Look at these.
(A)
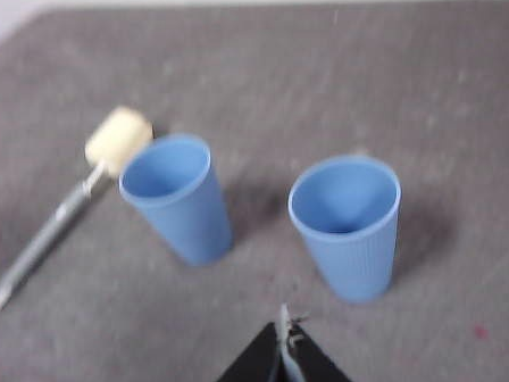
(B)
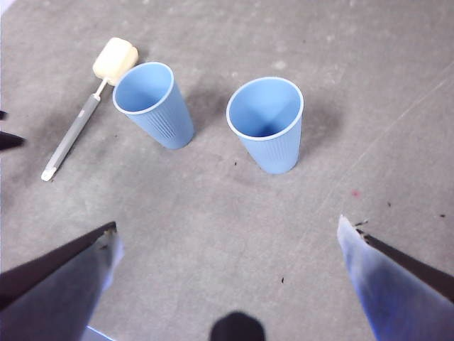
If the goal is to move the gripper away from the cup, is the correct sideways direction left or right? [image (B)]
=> Right
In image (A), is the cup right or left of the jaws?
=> Right
